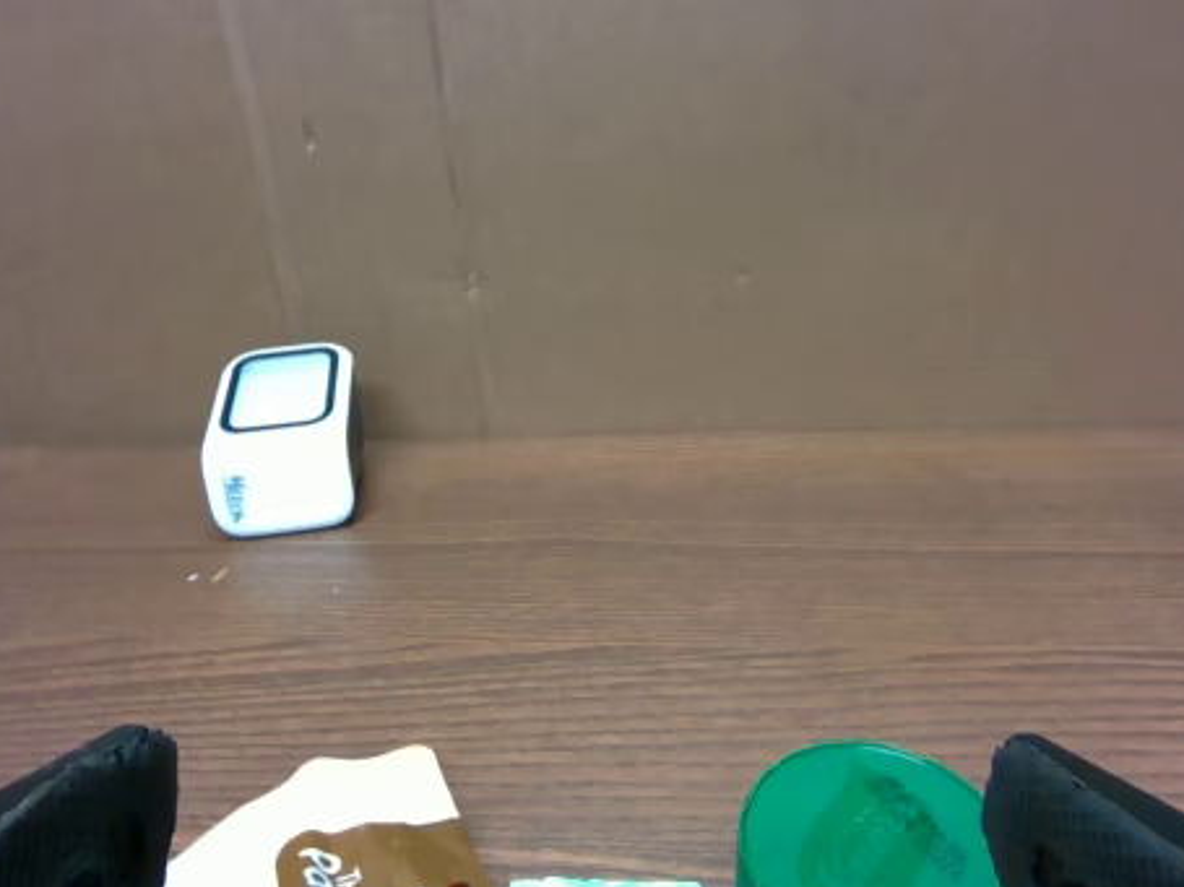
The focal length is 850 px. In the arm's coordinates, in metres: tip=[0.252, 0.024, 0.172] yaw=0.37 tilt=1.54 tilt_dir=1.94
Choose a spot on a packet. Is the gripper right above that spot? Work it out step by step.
Packet: pixel (342, 859)
Spot straight below the gripper: below the image
Error right in the image ≈ -0.090 m
Error up in the image ≈ 0.114 m
Image right, in the arm's axes = (cos(yaw), sin(yaw)) = (cos(0.37), sin(0.37)) = (0.932, 0.362)
Image up, in the arm's axes = (-sin(yaw), cos(yaw)) = (-0.362, 0.932)
Move = error right × image right + error up × image up = -0.090 × (0.932, 0.362) + 0.114 × (-0.362, 0.932) = (-0.125, 0.074) m
Target = tip + move = (0.252, 0.024) + (-0.125, 0.074) = (0.127, 0.098) m
Distance to move = √((-0.125)² + 0.074²) = 0.145 m
Lined up (within 0.02 m)? 0.145 ≥ 0.02, so no
